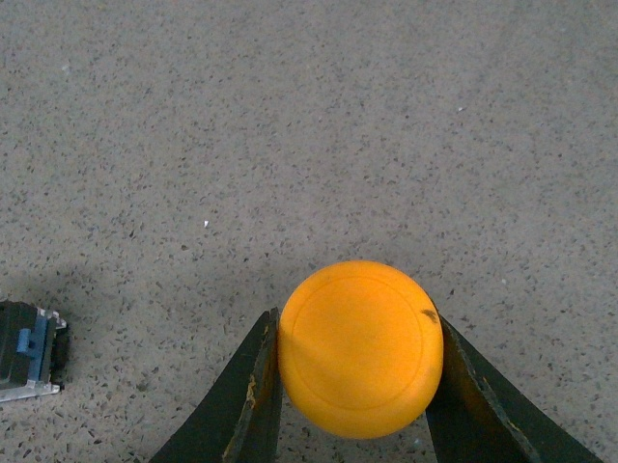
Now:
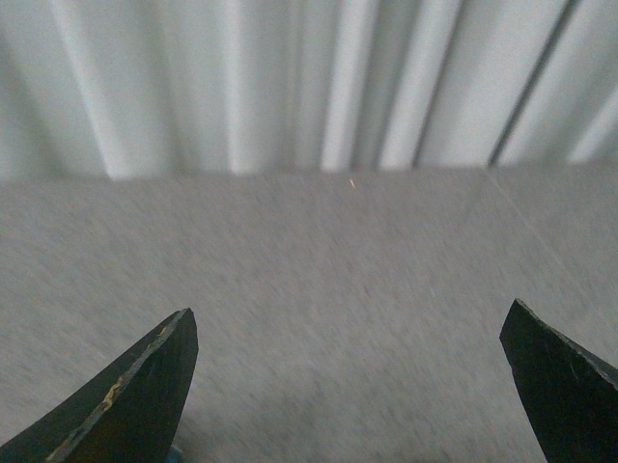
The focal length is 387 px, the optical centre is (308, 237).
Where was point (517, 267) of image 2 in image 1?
[587, 75]
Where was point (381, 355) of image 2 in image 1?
[381, 191]
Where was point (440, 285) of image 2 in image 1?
[472, 98]
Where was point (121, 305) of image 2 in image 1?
out of view
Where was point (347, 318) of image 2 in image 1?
[332, 143]
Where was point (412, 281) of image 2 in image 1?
[431, 94]
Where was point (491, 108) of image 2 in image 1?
out of view
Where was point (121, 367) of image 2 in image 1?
on the gripper
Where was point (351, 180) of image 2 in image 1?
out of view
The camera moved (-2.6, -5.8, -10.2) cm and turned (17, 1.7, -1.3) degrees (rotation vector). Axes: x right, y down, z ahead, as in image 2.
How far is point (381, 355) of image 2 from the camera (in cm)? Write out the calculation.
Match in image 1: (381, 191)
Lens distortion: small
With the camera's turn undone = (381, 191) rotated by (-17, -1.7, 1.3) degrees = (369, 308)
Parallax in y = 308 − 355 = -47 px
Pixels from centre = 308 − 237 = 71 px
Depth = (focal length × move down − pixels from centre × move ahead) / parallax = (387 × (-5.8) − 71 × (-10.2)) / (-47) = (-2244.6 − (-724.2)) / (-47) = -1520.4 / (-47) = 32.3 cm
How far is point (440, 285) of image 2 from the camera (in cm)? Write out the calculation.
Match in image 1: (472, 98)
Lens distortion: small
With the camera's turn undone = (472, 98) rotated by (-17, -1.7, 1.3) degrees = (451, 223)
Parallax in y = 223 − 285 = -62 px
Pixels from centre = 223 − 237 = -14 px
Depth = (focal length × move down − pixels from centre × move ahead) / parallax = (387 × (-5.8) − (-14) × (-10.2)) / (-62) = (-2244.6 − 142.8) / (-62) = -2387.4 / (-62) = 38.5 cm
